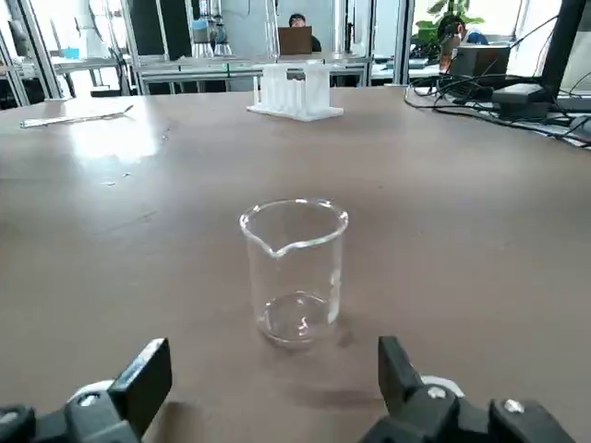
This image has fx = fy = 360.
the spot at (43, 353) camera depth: 173 millimeters.
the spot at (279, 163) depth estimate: 447 millimeters.
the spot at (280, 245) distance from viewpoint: 242 millimeters.
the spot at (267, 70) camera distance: 778 millimeters.
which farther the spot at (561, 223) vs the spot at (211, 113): The spot at (211, 113).
